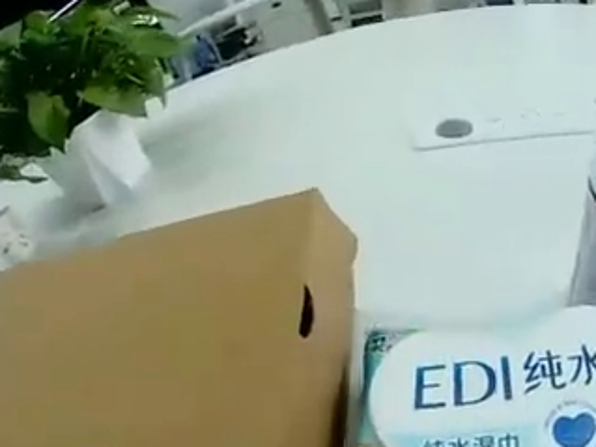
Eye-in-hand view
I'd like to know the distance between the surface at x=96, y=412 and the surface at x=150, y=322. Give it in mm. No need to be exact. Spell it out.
Forty-one millimetres
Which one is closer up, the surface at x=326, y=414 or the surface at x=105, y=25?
The surface at x=326, y=414
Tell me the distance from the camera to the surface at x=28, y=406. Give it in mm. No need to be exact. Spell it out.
One hundred twenty-eight millimetres
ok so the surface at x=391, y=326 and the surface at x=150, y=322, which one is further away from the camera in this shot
The surface at x=391, y=326
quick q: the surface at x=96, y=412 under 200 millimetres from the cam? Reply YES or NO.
YES
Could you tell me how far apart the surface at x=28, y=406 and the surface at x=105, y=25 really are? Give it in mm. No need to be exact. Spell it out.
Four hundred sixty-eight millimetres
